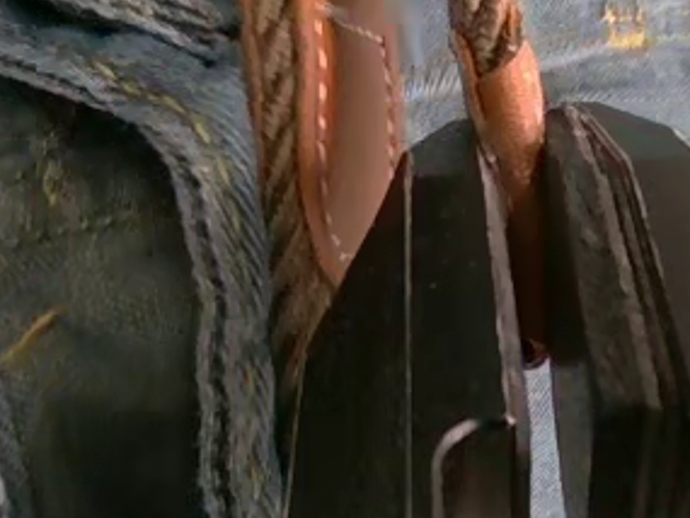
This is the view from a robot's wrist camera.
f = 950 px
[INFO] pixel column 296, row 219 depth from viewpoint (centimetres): 10.0
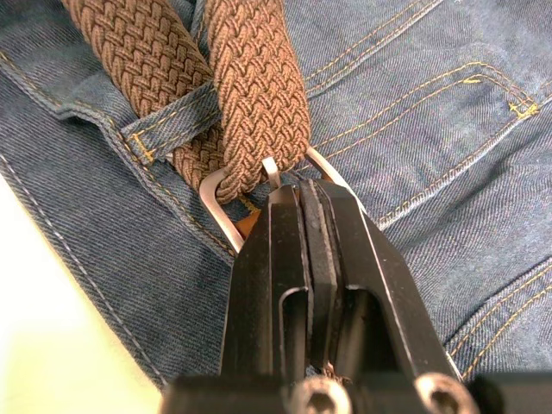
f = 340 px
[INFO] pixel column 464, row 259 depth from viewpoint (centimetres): 11.7
